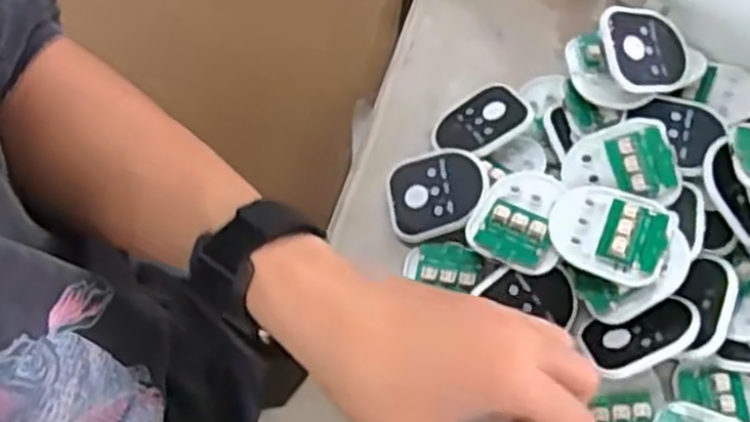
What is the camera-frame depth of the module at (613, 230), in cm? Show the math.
Edges: (550, 211), (665, 255)
True size across the line of sight ≈ 6.2 cm
Size in pixels = √((665 − 550)² + (255 − 211)²) = 123 px
Focal length ≈ 790 px
Depth = focal length × true size / size in pixels = 790 × 6.2 / 123 = 39.8 cm
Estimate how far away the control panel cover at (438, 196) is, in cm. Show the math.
Edges: (387, 185), (489, 185)
True size across the line of sight ≈ 5.7 cm
Size in pixels = 489 − 387 = 102 px
Depth = focal length × true size / size in pixels = 790 × 5.7 / 102 = 44.1 cm
